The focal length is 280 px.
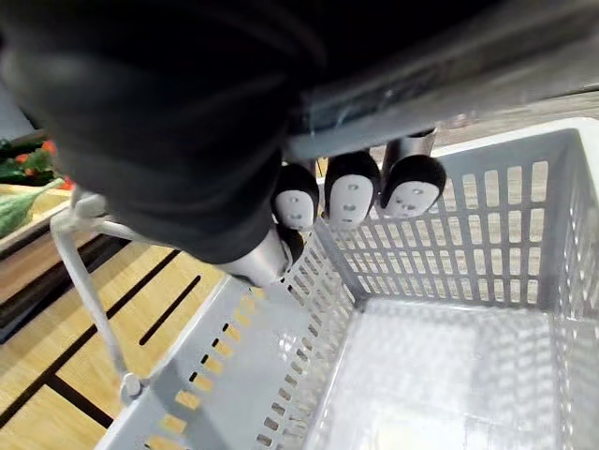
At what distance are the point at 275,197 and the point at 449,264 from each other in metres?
0.266

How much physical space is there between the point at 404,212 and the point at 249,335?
0.204m

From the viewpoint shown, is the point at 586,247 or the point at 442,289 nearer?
the point at 586,247

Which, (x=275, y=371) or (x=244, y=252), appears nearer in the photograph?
(x=244, y=252)

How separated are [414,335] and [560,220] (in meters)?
0.181

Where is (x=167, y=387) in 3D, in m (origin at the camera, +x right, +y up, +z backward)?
(-0.092, -0.112, -0.208)

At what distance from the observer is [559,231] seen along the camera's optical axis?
22.1 centimetres

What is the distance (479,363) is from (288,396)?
7.62 inches

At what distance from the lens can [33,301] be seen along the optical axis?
40.9 centimetres

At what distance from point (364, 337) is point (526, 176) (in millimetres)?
237

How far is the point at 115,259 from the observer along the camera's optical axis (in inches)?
21.17

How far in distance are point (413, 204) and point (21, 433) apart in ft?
1.954

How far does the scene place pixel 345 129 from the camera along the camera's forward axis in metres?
0.067

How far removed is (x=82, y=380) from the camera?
0.471m

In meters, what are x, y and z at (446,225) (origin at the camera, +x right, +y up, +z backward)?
(0.142, 0.009, -0.262)

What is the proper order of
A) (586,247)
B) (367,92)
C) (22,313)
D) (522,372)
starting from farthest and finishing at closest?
(22,313)
(522,372)
(586,247)
(367,92)

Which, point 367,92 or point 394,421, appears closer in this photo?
point 367,92

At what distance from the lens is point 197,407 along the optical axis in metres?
0.224

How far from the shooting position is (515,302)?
0.977ft

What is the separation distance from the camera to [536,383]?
252mm

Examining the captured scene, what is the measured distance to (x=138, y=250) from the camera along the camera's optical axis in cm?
58.5

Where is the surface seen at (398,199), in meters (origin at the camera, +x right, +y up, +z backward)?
(0.038, 0.013, -0.102)

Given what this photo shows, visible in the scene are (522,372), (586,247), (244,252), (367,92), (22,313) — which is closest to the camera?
(367,92)
